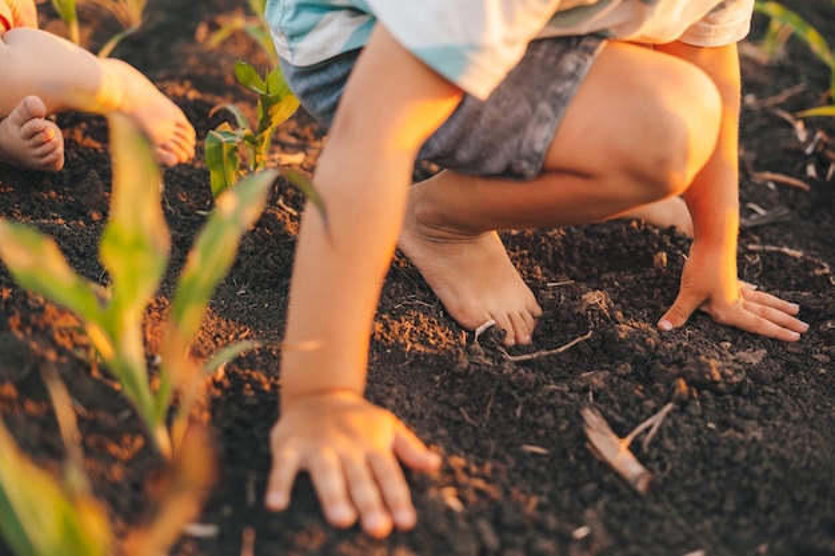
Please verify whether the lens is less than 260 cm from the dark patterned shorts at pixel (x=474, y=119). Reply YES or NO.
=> YES.
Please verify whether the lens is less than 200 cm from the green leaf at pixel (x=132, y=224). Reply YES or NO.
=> YES.
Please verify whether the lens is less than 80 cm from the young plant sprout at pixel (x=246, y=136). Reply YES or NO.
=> NO.
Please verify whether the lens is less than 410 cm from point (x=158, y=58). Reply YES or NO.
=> YES.
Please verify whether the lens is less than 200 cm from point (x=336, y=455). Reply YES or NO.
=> YES.
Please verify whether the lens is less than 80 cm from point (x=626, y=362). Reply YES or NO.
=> NO.
